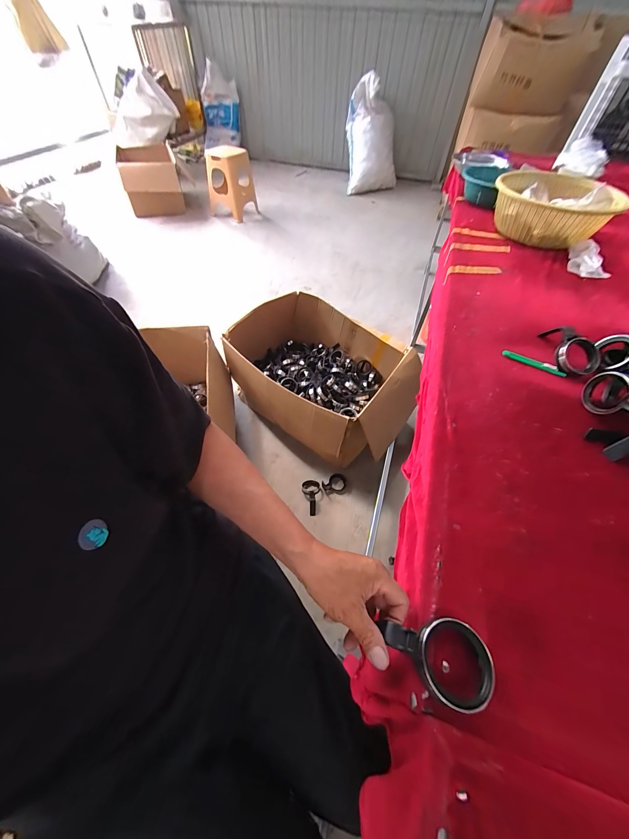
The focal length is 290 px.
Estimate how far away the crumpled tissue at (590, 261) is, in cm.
81.7
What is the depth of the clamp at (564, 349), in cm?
57.8
